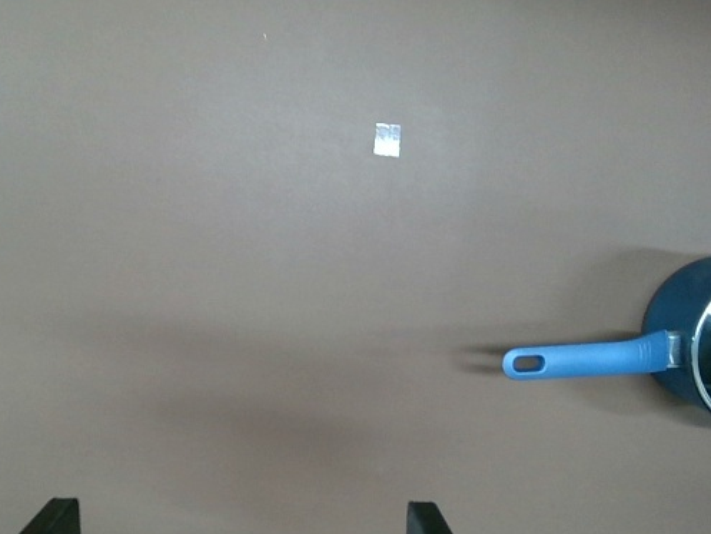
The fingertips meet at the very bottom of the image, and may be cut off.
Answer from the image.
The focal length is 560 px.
(1) Tell me how far into the scene the handle sits, measured from the camera. Roughly is fine.
Solution: The handle lies at roughly 0.48 metres from the camera.
(2) distance left right from fingers to the handle? Roughly is fine.
Solution: Compared with the fingertips, the handle sits off to the side by 0.28 metres to the right.
